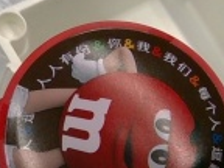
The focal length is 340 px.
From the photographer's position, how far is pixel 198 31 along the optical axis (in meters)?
0.32

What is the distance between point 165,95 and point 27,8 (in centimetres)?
13.1

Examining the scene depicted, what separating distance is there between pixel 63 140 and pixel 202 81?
0.04 metres

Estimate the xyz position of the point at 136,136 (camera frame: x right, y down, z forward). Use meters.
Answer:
(0.006, 0.013, 0.084)

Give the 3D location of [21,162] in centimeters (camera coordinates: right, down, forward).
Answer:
(-2.2, 1.9, 7.9)

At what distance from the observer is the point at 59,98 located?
8.4 centimetres

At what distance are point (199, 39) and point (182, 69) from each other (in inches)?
9.34

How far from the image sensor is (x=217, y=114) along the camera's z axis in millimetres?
89

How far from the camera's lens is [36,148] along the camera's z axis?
8.1 centimetres

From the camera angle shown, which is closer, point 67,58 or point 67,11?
point 67,58

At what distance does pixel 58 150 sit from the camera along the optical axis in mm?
81

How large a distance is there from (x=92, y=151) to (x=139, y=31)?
3.3 centimetres

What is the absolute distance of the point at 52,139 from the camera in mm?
82

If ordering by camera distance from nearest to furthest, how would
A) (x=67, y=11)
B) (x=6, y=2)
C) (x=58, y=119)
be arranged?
1. (x=58, y=119)
2. (x=67, y=11)
3. (x=6, y=2)

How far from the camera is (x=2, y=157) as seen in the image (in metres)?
0.08

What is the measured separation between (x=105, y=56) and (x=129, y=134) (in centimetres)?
2.1

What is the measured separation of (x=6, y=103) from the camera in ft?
0.27

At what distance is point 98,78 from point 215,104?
0.03 m

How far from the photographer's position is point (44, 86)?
0.08m

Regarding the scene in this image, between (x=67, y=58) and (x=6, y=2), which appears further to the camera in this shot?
(x=6, y=2)

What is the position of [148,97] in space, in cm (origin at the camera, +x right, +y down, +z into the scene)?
(0.9, 0.4, 8.7)

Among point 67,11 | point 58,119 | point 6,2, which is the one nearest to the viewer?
point 58,119
